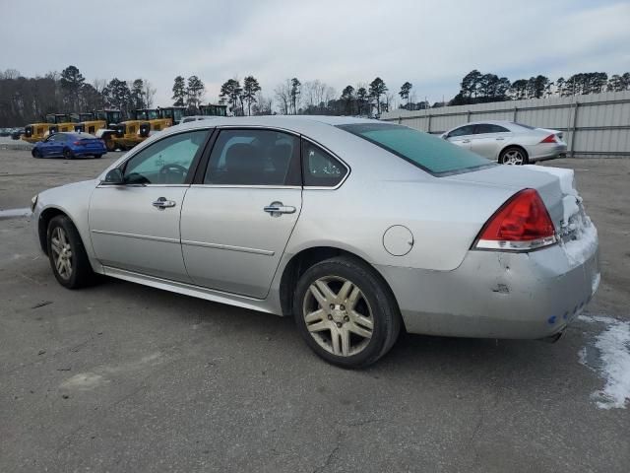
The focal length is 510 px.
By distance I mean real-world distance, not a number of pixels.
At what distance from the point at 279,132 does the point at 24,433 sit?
2228 millimetres

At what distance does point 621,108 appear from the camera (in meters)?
19.9

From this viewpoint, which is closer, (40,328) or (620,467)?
(620,467)

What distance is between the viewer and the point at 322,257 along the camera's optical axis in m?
3.17

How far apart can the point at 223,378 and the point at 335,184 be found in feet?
4.33

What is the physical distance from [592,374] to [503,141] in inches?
496

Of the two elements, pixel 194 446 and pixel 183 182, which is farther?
pixel 183 182

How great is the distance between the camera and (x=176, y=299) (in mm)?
4391

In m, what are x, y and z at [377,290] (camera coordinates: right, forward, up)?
(0.35, 2.81, -0.30)

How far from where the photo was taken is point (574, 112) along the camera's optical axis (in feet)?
69.6

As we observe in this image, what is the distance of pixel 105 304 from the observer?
14.0 ft

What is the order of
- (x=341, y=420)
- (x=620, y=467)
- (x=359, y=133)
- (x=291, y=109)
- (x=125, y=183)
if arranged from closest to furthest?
(x=620, y=467) < (x=341, y=420) < (x=359, y=133) < (x=125, y=183) < (x=291, y=109)

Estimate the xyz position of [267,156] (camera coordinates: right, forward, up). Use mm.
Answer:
(-320, 3389, 537)

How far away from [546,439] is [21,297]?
168 inches

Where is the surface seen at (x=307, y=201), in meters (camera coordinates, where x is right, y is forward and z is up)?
(-0.04, 3.04, 0.21)

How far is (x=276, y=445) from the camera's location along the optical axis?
2.36 meters

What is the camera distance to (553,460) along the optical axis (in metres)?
2.21

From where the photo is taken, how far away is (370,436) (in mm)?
2422

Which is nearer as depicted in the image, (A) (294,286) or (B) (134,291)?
(A) (294,286)

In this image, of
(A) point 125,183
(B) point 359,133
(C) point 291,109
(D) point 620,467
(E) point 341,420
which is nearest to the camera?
(D) point 620,467

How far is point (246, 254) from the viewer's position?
3281mm

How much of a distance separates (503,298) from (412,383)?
30.0 inches

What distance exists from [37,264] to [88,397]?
3.35 m
